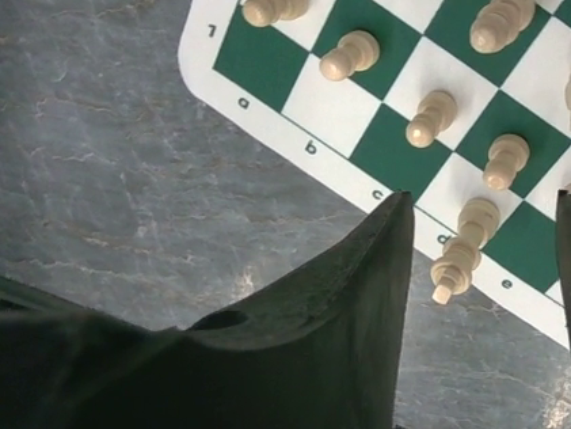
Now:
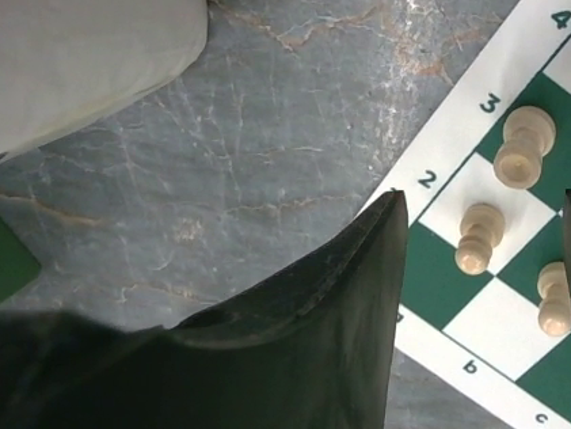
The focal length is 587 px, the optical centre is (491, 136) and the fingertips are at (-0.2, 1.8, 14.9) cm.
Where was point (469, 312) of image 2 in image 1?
[299, 91]
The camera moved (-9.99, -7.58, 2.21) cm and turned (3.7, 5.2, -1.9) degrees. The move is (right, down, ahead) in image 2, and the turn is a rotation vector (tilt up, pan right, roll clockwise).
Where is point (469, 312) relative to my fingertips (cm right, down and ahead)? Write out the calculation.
In image 1: (299, 91)
Lens distortion: small
With the camera's turn undone = (299, 91) rotated by (-3.7, -5.2, 1.9) degrees = (240, 121)
Disparity in x = 240 − 469 = -229 px
Pixels from centre = 240 − 491 = -251 px
Depth = (focal length × move right − pixels from centre × move ahead) ÷ disparity = (587 × (-9.99) − (-251) × 2.21) ÷ (-229) = (-5864.13 − (-554.71)) ÷ (-229) = -5309.42 ÷ (-229) = 23.2 cm
Right of the camera = (x − centre x) × depth ÷ focal length = (469 − 491) × 23.2 ÷ 587 = -0.9 cm
Down from the camera = (y − centre y) × depth ÷ focal length = (312 − 136) × 23.2 ÷ 587 = 7.0 cm
From the fingertips = (right, down, depth) − fingertips = (-0.9, 7.0, 23.2) − (-0.2, 1.8, 14.9) = (-0.7, 5.2, 8.3) cm
If I closed now, would that point be between the fingertips? no
